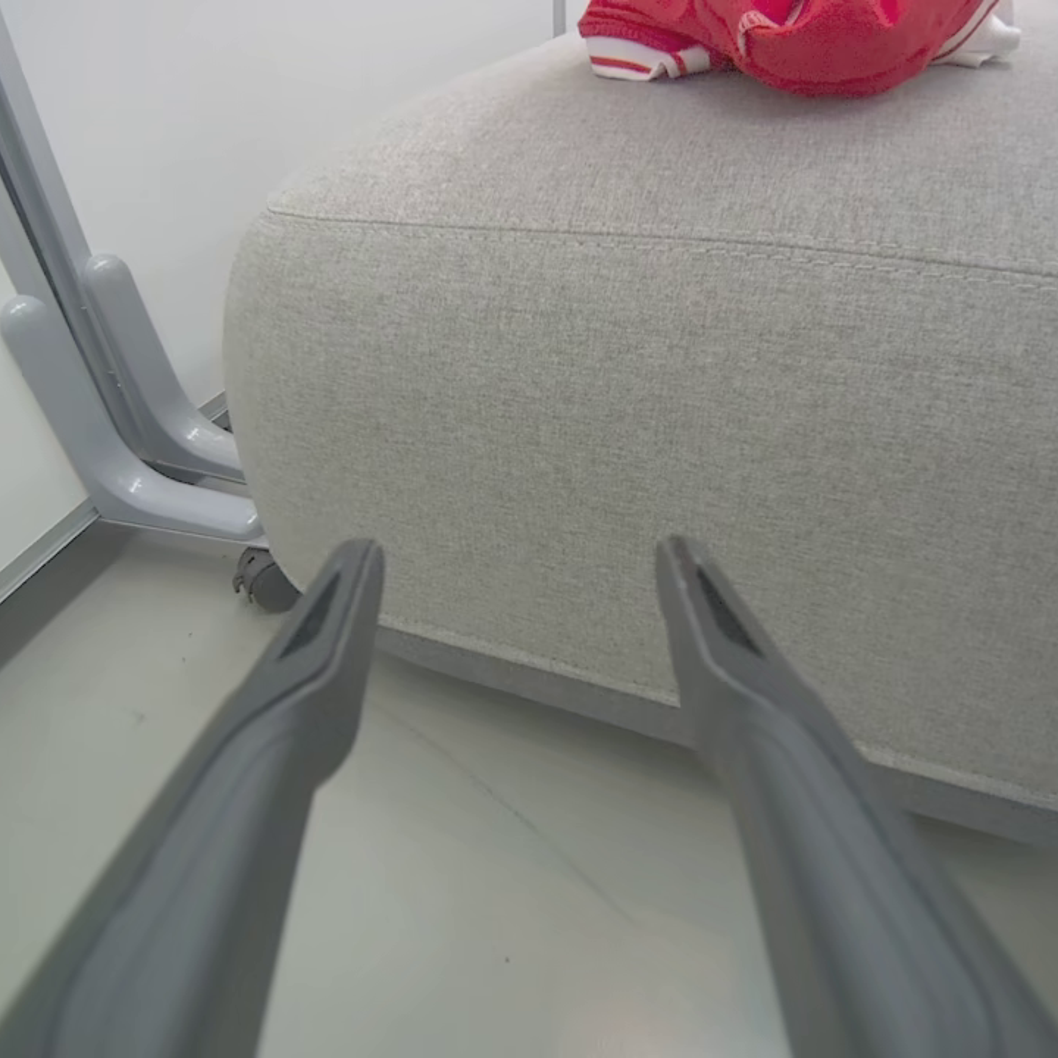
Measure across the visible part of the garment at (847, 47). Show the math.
Actual size ≈ 18.6 cm
Endpoints: (588, 47), (1014, 47)
Size in pixels = 1014 − 588 = 426 px
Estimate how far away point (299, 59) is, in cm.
70.1
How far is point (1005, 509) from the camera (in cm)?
23.3
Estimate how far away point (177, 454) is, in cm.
62.4
